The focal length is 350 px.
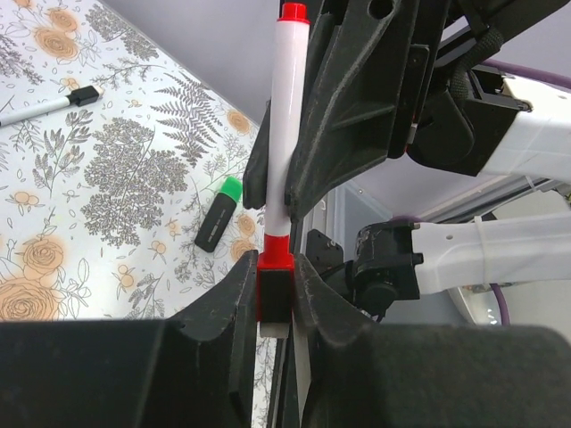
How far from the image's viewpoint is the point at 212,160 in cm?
44.7

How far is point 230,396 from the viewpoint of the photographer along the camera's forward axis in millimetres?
63

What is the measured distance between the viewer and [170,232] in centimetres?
35.9

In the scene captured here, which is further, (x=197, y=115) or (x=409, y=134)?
(x=197, y=115)

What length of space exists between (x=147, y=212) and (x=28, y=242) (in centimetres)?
10.6

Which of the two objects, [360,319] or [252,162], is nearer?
[360,319]

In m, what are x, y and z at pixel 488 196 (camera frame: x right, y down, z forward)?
(0.378, -0.037, 0.625)

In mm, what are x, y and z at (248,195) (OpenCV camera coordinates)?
(-10, -7, 115)

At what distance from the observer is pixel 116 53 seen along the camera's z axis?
41.7 cm

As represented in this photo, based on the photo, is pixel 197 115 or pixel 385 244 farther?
pixel 197 115

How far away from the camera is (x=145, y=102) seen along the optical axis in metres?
0.414

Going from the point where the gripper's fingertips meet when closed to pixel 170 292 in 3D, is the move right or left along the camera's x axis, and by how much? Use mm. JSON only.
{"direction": "left", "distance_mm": 100}

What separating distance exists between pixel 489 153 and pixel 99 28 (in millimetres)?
443

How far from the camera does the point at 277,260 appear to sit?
126 millimetres

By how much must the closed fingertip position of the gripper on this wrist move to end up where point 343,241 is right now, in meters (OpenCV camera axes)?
(0.108, 0.021, 0.421)

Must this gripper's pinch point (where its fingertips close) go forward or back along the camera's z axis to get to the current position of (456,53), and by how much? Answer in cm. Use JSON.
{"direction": "forward", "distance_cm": 6.5}

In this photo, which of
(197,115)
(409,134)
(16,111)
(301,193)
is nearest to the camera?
(301,193)

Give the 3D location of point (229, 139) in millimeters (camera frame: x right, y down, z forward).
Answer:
(-68, -108, 488)

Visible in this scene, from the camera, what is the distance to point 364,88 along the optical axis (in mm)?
144

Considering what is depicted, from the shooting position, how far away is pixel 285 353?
388 mm

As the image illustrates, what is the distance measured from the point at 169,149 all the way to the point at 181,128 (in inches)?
1.68

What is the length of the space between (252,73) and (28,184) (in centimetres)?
35.8

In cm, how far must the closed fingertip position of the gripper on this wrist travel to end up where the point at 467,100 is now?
17.3

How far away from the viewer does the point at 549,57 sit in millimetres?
476

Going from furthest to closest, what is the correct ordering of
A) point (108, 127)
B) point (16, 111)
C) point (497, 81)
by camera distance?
point (108, 127) → point (16, 111) → point (497, 81)

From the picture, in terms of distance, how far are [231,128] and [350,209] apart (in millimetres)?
259

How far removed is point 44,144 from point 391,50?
307mm
